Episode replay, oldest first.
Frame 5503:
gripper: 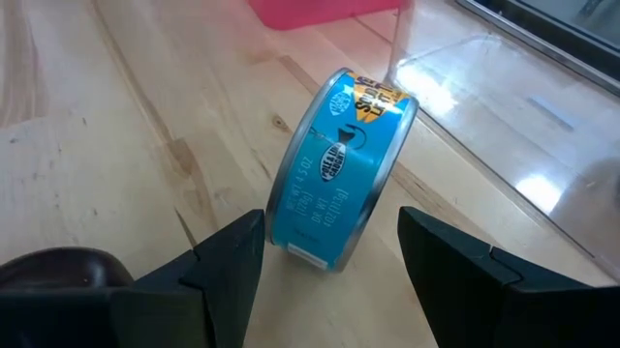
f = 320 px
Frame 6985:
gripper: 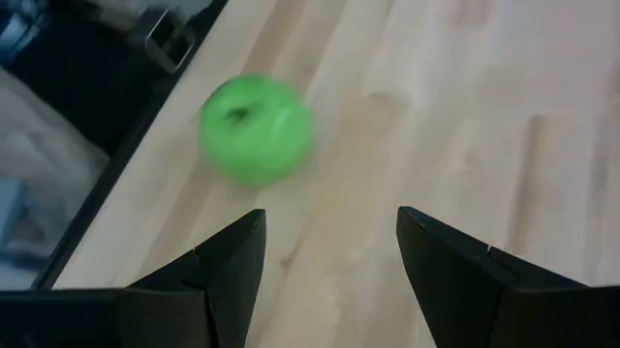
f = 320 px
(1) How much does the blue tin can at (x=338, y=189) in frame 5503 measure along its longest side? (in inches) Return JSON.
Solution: {"estimate_in": 2.8}
